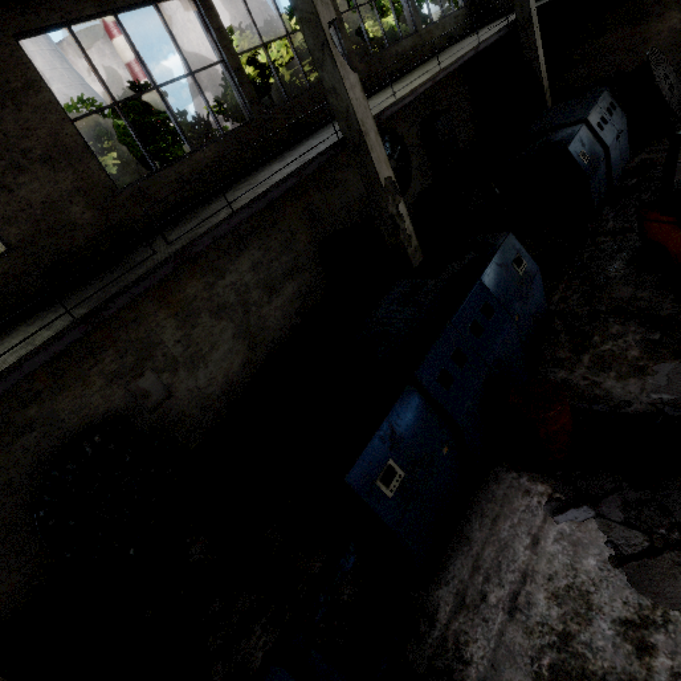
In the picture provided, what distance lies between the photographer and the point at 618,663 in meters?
3.96

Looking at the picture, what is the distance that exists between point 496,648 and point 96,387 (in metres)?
6.99

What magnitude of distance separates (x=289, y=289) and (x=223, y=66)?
5.16 m

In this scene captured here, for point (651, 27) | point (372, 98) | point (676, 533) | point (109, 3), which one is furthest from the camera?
point (651, 27)

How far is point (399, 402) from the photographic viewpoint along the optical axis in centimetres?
508

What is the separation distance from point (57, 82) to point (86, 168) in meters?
74.6

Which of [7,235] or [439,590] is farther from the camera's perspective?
[7,235]

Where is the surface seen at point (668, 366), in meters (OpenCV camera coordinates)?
(4.52, 0.33, 6.06)

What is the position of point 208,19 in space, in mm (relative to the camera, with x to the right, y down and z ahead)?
(-2749, -6699, 8397)

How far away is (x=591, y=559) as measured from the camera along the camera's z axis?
465 centimetres

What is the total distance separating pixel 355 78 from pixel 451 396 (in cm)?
590

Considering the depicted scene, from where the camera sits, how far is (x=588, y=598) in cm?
440

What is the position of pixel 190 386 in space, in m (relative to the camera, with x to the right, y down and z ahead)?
(-3.15, 0.93, 8.78)

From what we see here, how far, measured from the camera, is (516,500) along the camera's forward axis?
17.9 ft

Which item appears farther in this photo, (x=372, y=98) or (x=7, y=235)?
(x=372, y=98)

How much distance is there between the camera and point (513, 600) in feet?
15.2

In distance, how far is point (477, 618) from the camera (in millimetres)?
4638

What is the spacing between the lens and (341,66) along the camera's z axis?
281 inches

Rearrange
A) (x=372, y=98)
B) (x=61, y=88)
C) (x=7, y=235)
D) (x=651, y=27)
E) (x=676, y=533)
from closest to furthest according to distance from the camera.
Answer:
(x=676, y=533) < (x=7, y=235) < (x=372, y=98) < (x=651, y=27) < (x=61, y=88)

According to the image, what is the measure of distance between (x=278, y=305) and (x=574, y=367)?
6403 millimetres

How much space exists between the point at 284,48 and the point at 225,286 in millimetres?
13510

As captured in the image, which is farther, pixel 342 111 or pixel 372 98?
pixel 372 98

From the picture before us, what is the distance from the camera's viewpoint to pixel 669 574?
430 cm
